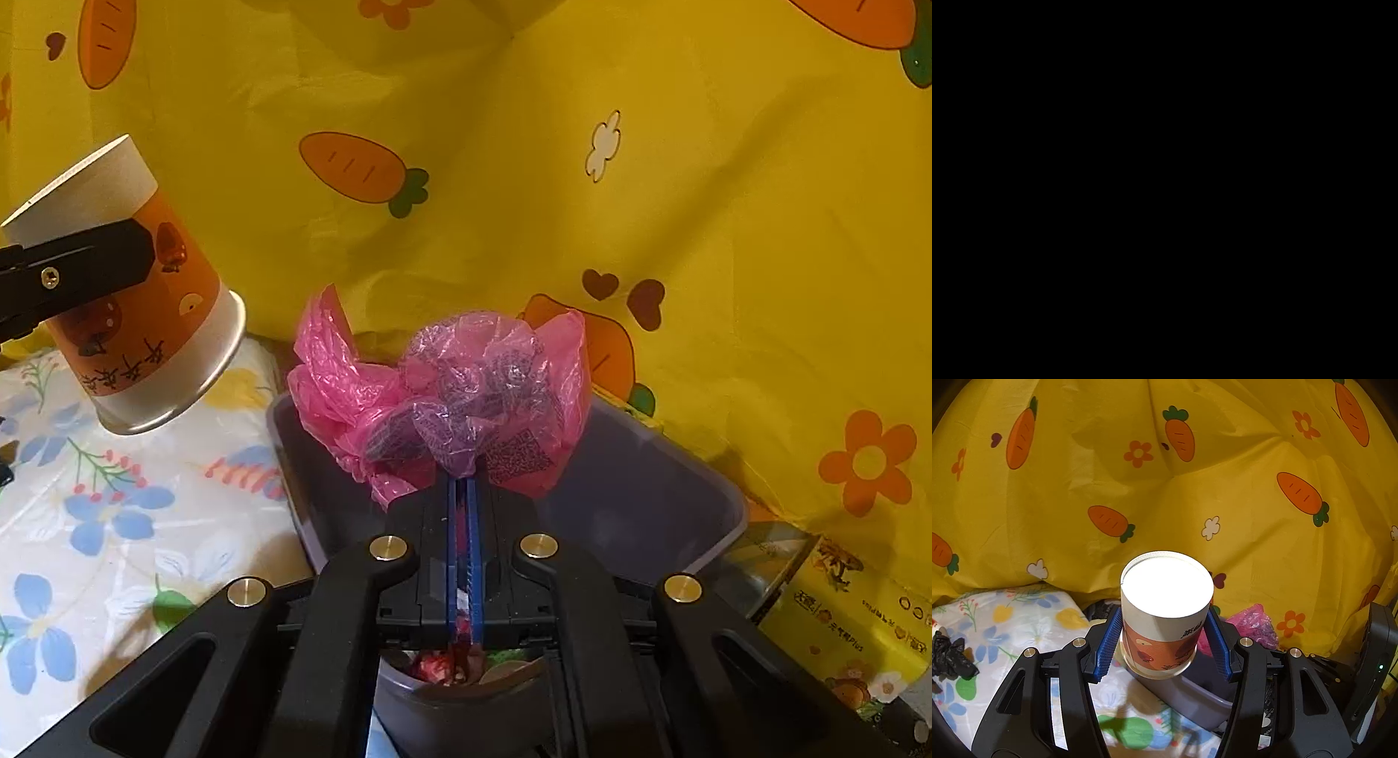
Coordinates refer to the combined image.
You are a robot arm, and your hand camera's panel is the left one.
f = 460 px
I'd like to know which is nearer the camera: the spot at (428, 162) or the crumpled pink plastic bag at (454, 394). The crumpled pink plastic bag at (454, 394).
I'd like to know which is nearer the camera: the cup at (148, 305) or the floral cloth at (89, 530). The cup.
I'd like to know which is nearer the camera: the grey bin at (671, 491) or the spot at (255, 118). The grey bin at (671, 491).
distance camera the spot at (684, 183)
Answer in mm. About 320 millimeters.
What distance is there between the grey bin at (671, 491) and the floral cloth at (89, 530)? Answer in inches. About 16.8 inches.
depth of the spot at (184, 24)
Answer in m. About 0.334 meters.
